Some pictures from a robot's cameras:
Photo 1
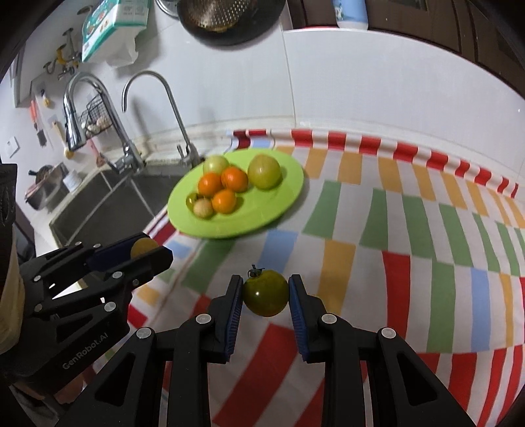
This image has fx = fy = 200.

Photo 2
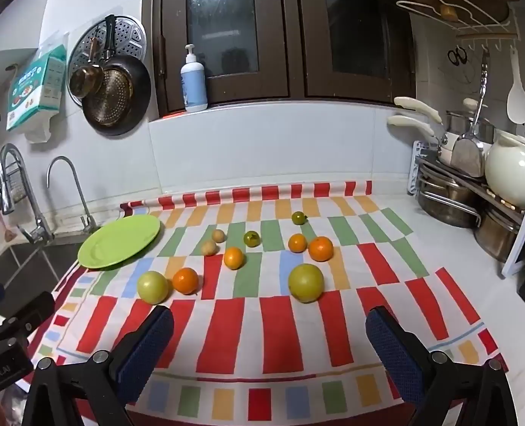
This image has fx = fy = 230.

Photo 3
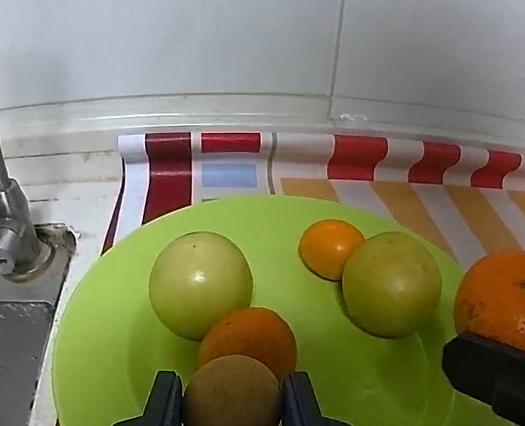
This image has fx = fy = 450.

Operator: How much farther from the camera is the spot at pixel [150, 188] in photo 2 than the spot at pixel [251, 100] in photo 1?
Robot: 244 millimeters.
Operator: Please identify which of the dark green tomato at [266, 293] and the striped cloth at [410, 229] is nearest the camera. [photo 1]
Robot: The dark green tomato.
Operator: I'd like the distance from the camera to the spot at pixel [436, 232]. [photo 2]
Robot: Approximately 424 millimeters.
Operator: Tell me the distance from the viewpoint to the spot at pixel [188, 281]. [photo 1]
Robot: Approximately 220 millimeters.
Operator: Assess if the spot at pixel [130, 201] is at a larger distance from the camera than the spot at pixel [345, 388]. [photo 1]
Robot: Yes.
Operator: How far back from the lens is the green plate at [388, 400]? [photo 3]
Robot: Approximately 186 millimeters.
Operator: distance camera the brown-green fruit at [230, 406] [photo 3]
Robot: Approximately 104 millimeters.
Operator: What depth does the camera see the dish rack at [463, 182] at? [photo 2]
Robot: Approximately 373 millimeters.
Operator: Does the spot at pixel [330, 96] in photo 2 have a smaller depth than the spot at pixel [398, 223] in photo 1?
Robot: No.
